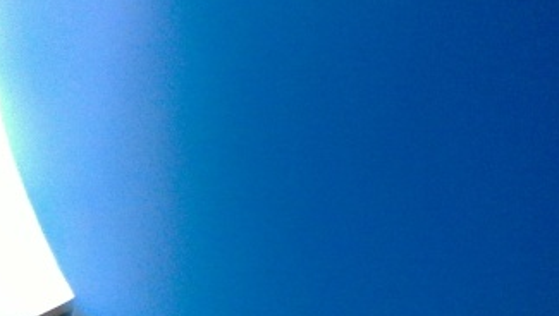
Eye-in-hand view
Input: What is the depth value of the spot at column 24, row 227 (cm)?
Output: 17.8 cm
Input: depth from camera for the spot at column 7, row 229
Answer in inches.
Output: 7.0 in
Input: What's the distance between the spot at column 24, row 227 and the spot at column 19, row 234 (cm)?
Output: 0.4 cm
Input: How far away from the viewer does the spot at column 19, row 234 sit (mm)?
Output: 176 mm
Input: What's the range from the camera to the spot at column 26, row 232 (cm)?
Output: 17.6 cm
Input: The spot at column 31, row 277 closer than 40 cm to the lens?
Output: Yes
